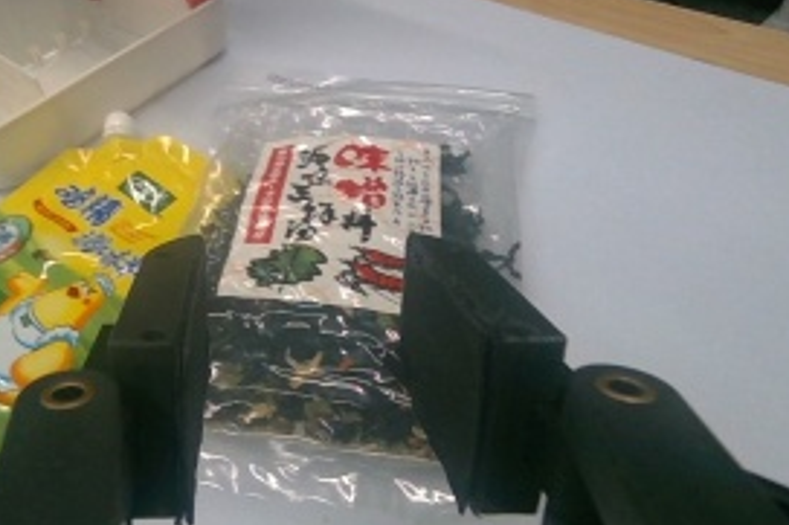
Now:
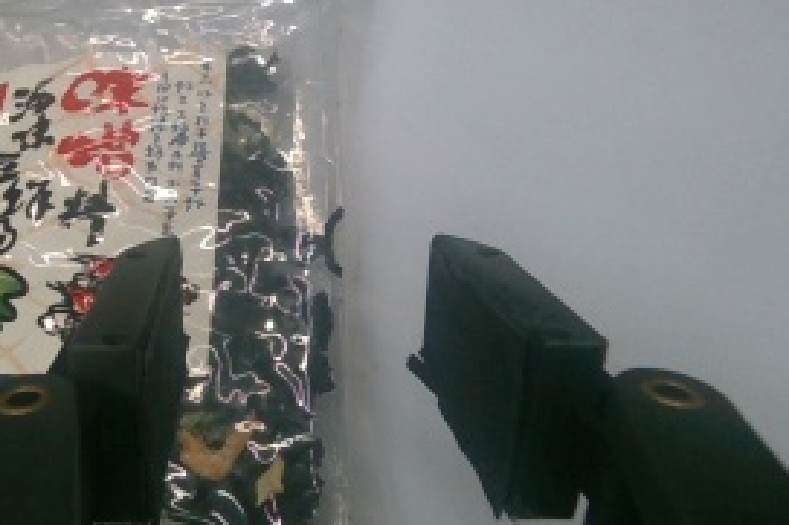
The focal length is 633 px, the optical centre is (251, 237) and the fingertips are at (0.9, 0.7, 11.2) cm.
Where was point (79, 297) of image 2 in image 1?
[360, 268]
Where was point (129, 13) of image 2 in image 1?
[369, 113]
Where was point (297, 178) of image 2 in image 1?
[488, 223]
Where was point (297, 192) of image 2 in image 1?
[488, 231]
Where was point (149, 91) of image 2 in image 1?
[391, 161]
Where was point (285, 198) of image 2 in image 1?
[481, 233]
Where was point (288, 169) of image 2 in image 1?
[482, 218]
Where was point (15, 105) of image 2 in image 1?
[301, 159]
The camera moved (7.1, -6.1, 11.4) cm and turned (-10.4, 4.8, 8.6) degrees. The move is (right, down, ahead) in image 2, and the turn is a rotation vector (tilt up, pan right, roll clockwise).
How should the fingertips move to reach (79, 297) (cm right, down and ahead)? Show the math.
Same point in image 1: (360, 268)
Lens distortion: small
With the camera's turn undone = (360, 268) rotated by (10.4, -4.8, -8.6) degrees = (302, 140)
Parallax in x = 302 − 79 = 223 px
Pixels from centre = 302 − 251 = 51 px
Depth = (focal length × move right − pixels from centre × move ahead) ÷ parallax = (633 × 7.1 − 51 × 11.4) ÷ 223 = (4494.3 − 581.4) ÷ 223 = 3912.9 ÷ 223 = 17.5 cm
Right of the camera = (x − centre x) × depth ÷ focal length = (79 − 251) × 17.5 ÷ 633 = -4.8 cm
Down from the camera = (y − centre y) × depth ÷ focal length = (297 − 237) × 17.5 ÷ 633 = 1.7 cm
From the fingertips = (right, down, depth) − fingertips = (-4.8, 1.7, 17.5) − (0.9, 0.7, 11.2) = (-5.7, 1.0, 6.3) cm
If I closed now, would that point be between the fingertips? no
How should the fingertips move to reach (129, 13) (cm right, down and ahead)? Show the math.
Same point in image 1: (369, 113)
Lens distortion: small
With the camera's turn undone = (369, 113) rotated by (10.4, -4.8, -8.6) degrees = (290, -23)
Parallax in x = 290 − 129 = 161 px
Pixels from centre = 290 − 251 = 39 px
Depth = (focal length × move right − pixels from centre × move ahead) ÷ parallax = (633 × 7.1 − 39 × 11.4) ÷ 161 = (4494.3 − 444.6) ÷ 161 = 4049.7 ÷ 161 = 25.2 cm
Right of the camera = (x − centre x) × depth ÷ focal length = (129 − 251) × 25.2 ÷ 633 = -4.9 cm
Down from the camera = (y − centre y) × depth ÷ focal length = (13 − 237) × 25.2 ÷ 633 = -8.9 cm
From the fingertips = (right, down, depth) − fingertips = (-4.9, -8.9, 25.2) − (0.9, 0.7, 11.2) = (-5.8, -9.6, 14.0) cm
If I closed now, would that point be between the fingertips? no
